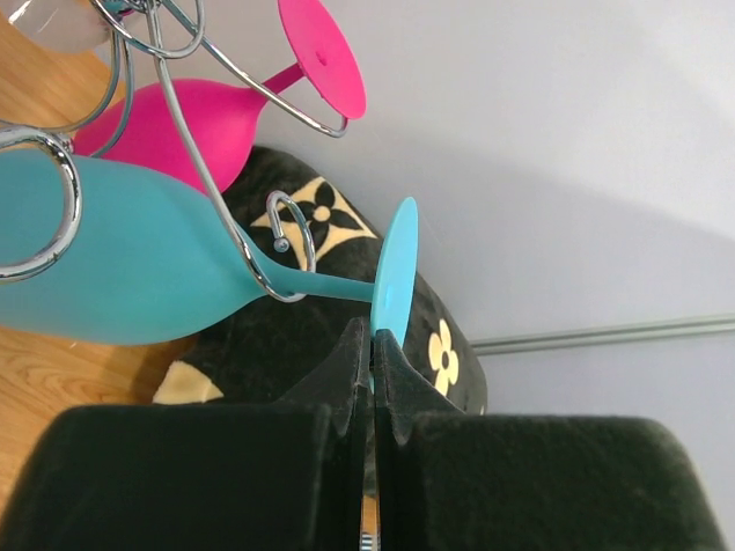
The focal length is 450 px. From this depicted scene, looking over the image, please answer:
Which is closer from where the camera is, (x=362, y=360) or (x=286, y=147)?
(x=362, y=360)

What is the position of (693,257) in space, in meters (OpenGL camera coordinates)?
(0.512, 0.028, -0.694)

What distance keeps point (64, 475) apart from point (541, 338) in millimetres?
1032

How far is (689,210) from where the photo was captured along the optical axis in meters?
0.609

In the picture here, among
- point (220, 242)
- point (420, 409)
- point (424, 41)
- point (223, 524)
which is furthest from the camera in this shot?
point (424, 41)

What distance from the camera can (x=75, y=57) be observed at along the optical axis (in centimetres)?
47.5

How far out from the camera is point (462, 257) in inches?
30.03

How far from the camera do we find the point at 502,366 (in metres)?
1.005

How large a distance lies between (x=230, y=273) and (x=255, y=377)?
31.1cm

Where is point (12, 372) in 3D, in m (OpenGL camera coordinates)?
(-0.297, -0.081, -0.376)

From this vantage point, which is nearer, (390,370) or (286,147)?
(390,370)

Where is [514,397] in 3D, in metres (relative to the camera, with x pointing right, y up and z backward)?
(0.315, -0.262, -0.959)

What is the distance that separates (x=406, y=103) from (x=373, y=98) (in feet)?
0.127

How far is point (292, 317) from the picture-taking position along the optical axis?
47.6cm

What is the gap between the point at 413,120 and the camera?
1.762 ft

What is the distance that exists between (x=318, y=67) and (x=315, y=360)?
0.302 meters

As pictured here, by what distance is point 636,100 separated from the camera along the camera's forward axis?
0.480 metres

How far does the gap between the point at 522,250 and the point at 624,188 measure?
18.2 cm

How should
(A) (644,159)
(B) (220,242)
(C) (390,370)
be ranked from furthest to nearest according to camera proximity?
(A) (644,159) > (B) (220,242) > (C) (390,370)

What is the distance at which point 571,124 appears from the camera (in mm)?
517

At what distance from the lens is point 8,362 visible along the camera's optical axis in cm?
37.5

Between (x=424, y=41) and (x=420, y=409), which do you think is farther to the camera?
(x=424, y=41)

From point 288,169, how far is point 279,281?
1.404ft
